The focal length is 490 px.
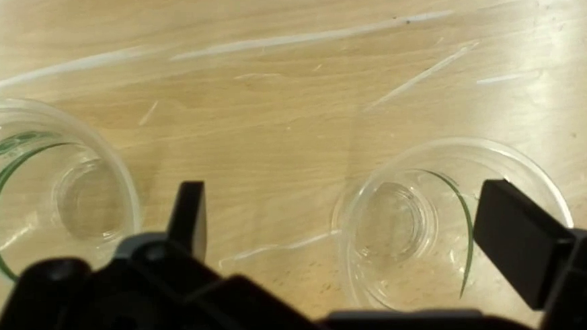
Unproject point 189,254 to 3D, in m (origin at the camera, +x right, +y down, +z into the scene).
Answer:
(-0.025, 0.022, 0.119)

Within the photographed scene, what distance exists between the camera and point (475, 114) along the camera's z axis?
32.2 cm

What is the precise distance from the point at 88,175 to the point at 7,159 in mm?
53

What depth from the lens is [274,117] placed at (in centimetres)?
31.4

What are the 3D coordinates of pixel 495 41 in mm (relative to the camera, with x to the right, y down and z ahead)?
(129, -79, 329)

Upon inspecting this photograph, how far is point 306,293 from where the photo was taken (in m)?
0.30

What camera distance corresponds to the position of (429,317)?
9.6 centimetres

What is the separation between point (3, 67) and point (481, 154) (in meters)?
0.31

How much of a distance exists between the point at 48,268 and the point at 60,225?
0.22 meters

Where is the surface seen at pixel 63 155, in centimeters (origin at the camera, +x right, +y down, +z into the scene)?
(-14.5, -0.6, 30.2)

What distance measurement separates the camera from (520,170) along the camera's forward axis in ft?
1.05

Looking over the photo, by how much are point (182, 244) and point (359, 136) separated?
21.1 cm

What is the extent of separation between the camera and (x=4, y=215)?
29.8cm

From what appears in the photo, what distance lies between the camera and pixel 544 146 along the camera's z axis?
32.3cm

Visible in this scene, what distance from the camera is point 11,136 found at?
0.987 ft

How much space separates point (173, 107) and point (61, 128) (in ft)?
0.23

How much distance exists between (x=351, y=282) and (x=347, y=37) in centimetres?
15.6

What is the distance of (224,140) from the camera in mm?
311
